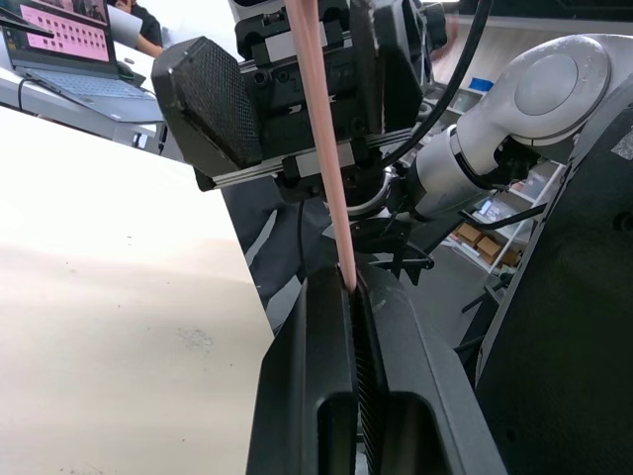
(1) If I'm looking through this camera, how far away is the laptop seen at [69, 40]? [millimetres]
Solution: I'd estimate 846 millimetres.
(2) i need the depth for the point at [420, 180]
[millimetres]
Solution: Somewhere near 318 millimetres.
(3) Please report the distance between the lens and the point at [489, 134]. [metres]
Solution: 0.27 metres, roughly.
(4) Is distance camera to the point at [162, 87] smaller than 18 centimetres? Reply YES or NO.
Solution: YES.
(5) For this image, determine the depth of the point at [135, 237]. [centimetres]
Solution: Around 39 centimetres.
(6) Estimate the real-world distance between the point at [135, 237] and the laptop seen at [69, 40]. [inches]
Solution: Straight line: 29 inches.
